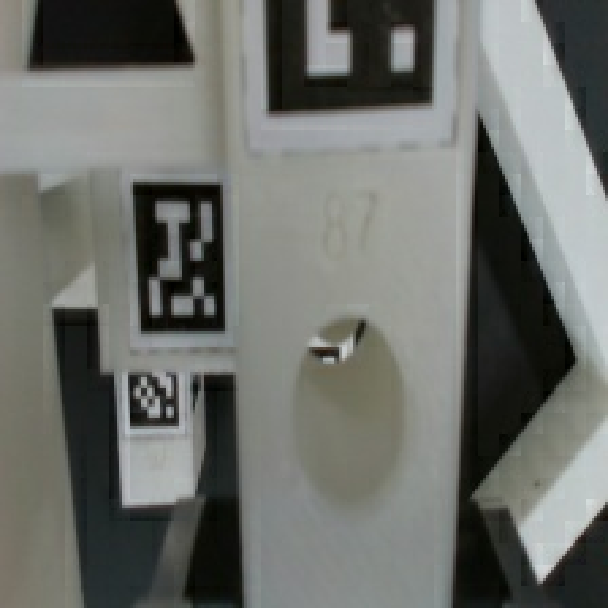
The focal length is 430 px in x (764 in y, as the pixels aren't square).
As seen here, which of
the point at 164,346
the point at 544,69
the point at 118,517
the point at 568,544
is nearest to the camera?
the point at 164,346

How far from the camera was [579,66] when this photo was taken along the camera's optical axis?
0.623 feet

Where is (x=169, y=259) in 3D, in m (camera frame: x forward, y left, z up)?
(0.114, 0.037, 0.006)

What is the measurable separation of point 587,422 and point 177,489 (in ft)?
0.62

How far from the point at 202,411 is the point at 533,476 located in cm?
15.9

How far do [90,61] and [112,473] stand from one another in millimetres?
111

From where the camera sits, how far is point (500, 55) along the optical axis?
161 mm

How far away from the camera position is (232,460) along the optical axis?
21.5 centimetres

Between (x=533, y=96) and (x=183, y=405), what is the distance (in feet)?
0.54

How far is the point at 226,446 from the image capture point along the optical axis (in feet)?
0.70

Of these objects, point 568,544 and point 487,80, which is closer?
point 487,80

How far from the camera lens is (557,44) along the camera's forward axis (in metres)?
0.19

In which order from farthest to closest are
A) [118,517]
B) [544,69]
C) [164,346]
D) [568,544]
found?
[118,517] > [568,544] > [544,69] > [164,346]

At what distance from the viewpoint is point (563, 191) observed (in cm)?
16.9

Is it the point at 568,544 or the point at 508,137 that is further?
the point at 568,544

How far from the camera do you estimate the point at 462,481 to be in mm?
219

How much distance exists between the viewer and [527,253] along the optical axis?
20.2 cm

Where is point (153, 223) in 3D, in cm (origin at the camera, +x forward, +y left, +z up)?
(11.3, 4.1, 1.1)

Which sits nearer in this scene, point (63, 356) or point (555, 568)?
point (63, 356)

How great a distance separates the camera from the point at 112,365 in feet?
0.39

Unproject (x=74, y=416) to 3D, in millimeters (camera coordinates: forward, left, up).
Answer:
(211, 114, -32)

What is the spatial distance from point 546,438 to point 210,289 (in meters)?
0.17

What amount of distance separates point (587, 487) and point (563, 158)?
88 mm
